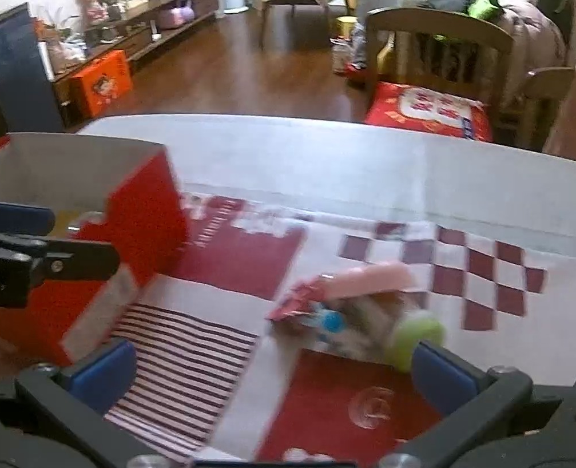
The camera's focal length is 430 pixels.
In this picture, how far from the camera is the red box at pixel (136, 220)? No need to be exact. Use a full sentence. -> The red box at pixel (136, 220) has a depth from the camera of 37 cm.
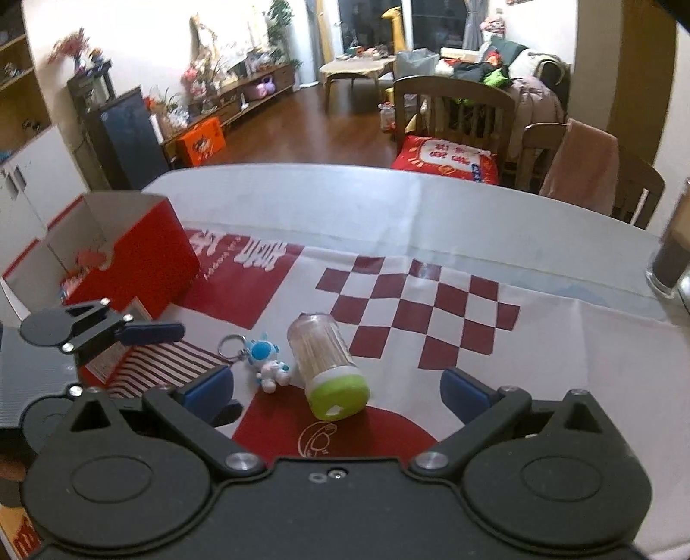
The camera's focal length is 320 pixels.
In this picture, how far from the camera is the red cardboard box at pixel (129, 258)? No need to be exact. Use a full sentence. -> The red cardboard box at pixel (129, 258) has a depth from the camera of 28 cm.
